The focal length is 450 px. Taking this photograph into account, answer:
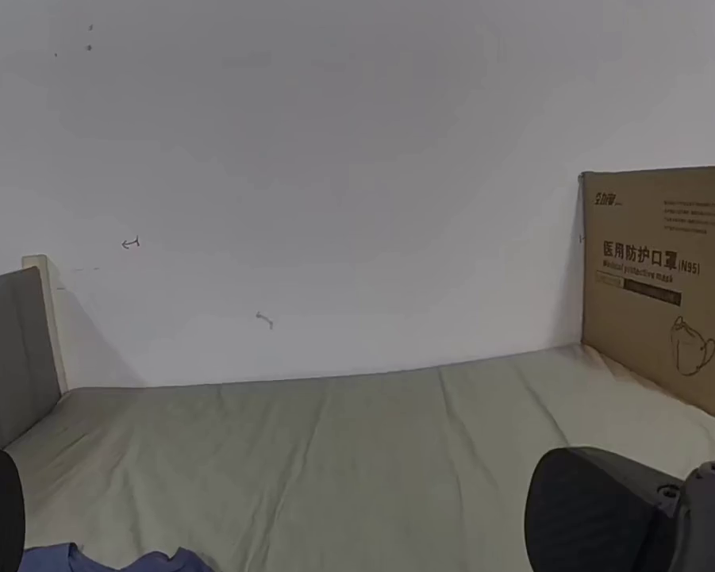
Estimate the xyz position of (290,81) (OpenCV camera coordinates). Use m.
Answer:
(-0.153, -0.506, 1.029)

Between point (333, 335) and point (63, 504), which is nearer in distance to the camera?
point (63, 504)

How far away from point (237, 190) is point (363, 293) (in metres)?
0.410

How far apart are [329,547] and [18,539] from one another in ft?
1.874

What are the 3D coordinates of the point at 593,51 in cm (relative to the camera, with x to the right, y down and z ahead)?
(73.9, -66.7, 113.2)

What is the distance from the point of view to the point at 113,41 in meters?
0.930

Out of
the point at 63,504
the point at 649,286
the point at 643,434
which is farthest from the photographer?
the point at 649,286

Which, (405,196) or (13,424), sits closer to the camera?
(13,424)

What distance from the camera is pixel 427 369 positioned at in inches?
46.40

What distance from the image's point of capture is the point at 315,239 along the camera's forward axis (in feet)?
3.648

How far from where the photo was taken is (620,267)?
1.085 metres

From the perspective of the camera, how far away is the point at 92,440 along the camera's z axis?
79.1 cm

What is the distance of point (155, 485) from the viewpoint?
26.09 inches

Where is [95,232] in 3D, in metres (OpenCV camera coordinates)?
(-0.667, -0.131, 1.016)

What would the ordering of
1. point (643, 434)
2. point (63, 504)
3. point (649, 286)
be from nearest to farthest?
point (63, 504), point (643, 434), point (649, 286)

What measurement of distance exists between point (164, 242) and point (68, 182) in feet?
1.027

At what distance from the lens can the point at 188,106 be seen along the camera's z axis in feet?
3.277

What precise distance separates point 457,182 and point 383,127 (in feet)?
0.787

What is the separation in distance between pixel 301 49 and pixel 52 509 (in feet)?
3.697

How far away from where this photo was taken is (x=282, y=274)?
111.4cm

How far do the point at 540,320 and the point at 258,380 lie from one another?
0.806 m

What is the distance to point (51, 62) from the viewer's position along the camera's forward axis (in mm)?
907

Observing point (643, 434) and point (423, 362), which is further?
point (423, 362)
